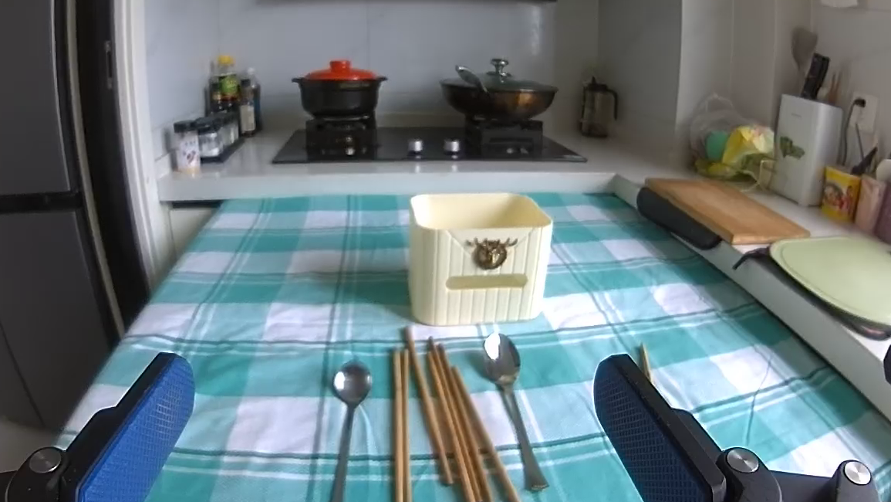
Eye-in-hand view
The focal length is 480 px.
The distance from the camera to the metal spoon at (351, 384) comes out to forty-four centimetres.
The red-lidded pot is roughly twenty centimetres across.
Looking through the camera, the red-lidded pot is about one hundred fifteen centimetres away.
